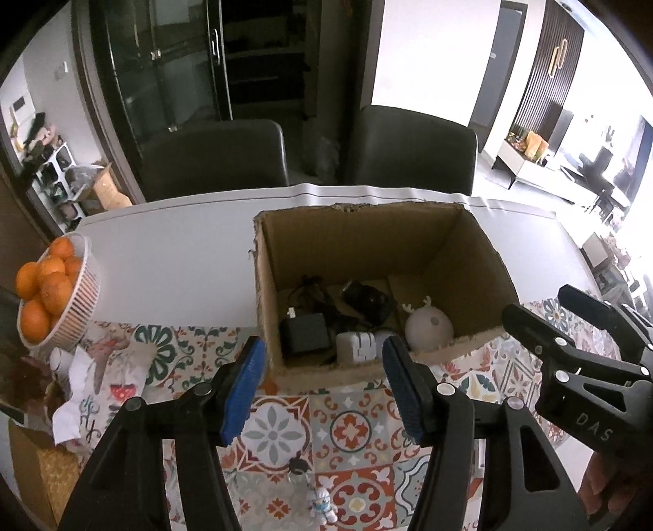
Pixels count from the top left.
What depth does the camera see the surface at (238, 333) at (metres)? 0.318 metres
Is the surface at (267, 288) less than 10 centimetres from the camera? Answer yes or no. no
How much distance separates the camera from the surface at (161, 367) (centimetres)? 28.1 centimetres
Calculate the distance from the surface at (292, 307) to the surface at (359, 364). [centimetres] 17.1 centimetres
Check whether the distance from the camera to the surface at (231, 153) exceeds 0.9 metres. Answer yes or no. no
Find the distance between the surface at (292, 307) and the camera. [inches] 12.5 inches
